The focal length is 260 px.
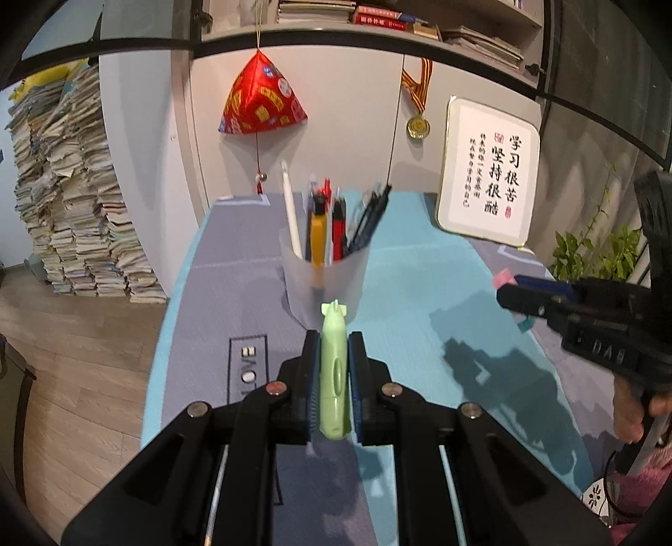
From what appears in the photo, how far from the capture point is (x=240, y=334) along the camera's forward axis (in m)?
0.24

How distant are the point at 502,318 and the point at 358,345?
0.26 m

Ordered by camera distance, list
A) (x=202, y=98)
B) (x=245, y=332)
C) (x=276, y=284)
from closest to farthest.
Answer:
(x=245, y=332) < (x=276, y=284) < (x=202, y=98)

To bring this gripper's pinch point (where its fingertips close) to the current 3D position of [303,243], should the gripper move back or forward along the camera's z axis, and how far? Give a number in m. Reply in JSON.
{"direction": "forward", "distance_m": 0.096}

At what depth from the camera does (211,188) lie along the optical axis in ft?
2.09

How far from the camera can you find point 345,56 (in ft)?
1.46

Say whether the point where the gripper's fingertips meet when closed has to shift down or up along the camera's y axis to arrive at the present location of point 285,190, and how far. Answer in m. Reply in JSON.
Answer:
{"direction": "up", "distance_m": 0.106}

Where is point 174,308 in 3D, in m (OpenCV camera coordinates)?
(-0.191, 0.040, 0.257)

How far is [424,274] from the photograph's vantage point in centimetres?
32.6

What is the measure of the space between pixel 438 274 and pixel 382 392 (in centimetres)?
27.9

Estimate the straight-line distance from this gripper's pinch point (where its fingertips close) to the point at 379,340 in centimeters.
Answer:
13.2

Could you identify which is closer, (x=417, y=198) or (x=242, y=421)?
(x=242, y=421)

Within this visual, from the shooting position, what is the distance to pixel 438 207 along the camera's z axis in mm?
394

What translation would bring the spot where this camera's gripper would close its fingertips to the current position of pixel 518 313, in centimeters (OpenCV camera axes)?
(12.2, -0.8, 1.1)

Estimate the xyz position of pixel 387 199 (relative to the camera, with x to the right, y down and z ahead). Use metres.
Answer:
(0.038, -0.058, 0.192)

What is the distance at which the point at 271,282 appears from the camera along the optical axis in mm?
300

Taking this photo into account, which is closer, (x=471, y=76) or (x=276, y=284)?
(x=276, y=284)

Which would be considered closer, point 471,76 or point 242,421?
point 242,421

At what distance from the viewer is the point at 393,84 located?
0.50 metres

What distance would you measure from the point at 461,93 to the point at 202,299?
30.19 inches

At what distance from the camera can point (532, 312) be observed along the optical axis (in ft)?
0.43

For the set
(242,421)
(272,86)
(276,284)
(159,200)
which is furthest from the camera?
(159,200)

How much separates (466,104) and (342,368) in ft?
1.48

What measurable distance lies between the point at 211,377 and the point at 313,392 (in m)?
0.17

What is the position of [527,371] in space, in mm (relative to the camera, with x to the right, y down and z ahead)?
(215, 111, 218)

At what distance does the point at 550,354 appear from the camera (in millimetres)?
232

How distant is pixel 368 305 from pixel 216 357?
171 mm
